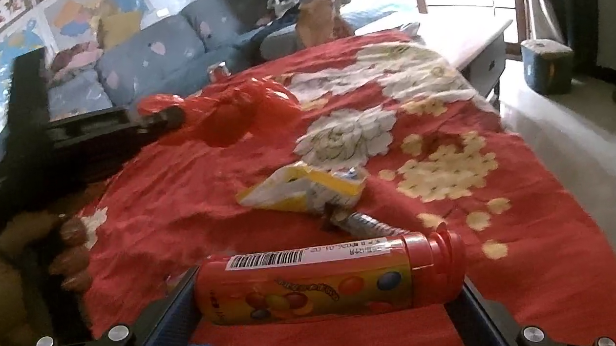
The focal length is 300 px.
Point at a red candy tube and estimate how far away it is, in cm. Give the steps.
Location: (324, 281)
Opposite edges: (324, 245), (335, 315)
Apparent span = √((335 − 324)² + (315 − 245)²) = 71 px
Real span ≈ 2.4 cm
Depth = focal length × real span ÷ apparent span = 300 × 2.4 ÷ 71 = 10.1 cm
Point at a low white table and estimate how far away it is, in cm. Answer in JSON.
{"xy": [466, 40], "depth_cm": 93.1}
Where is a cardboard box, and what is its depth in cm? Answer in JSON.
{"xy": [319, 15], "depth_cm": 88.6}
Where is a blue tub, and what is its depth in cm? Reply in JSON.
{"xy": [546, 64], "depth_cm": 113.9}
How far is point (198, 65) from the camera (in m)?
1.916
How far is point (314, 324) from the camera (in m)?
0.170
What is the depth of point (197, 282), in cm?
9.6
